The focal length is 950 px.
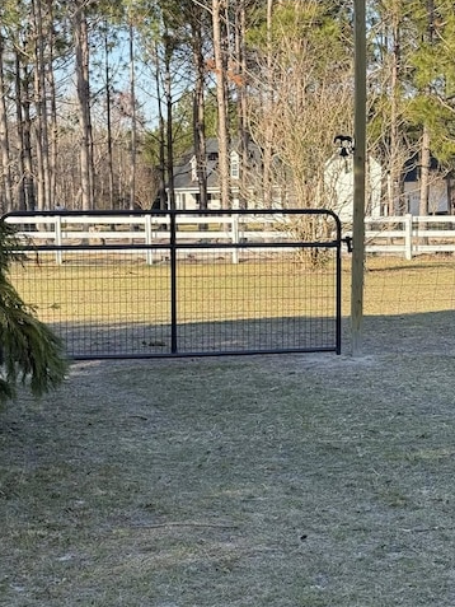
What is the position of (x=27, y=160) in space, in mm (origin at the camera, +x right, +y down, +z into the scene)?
(-6288, -4460, 30153)

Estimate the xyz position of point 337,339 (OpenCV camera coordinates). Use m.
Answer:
(0.96, 0.31, 8.33)

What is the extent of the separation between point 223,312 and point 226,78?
13381 millimetres

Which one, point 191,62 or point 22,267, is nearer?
point 22,267

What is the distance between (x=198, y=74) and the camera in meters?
29.0

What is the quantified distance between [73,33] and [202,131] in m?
5.03

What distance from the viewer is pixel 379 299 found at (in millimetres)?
14438

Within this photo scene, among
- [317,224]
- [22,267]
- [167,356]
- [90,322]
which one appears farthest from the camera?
[317,224]

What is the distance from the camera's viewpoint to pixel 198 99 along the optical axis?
29990 millimetres

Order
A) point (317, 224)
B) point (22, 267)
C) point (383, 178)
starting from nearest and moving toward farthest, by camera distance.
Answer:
point (22, 267)
point (317, 224)
point (383, 178)

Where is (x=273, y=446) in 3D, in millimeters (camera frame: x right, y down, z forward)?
(255, 785, 5230)

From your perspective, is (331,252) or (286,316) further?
(331,252)

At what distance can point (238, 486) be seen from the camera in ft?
14.7

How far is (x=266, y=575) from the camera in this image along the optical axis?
3.33 m

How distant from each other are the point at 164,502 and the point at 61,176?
3526 cm

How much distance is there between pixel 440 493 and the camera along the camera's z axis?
14.1 ft

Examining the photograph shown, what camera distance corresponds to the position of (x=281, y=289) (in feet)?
51.9

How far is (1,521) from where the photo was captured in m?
3.97

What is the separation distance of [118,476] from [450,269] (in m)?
16.6

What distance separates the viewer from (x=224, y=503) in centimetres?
421

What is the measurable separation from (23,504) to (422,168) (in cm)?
2376

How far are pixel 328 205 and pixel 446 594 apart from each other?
655 inches

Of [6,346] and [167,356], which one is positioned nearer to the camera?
[6,346]
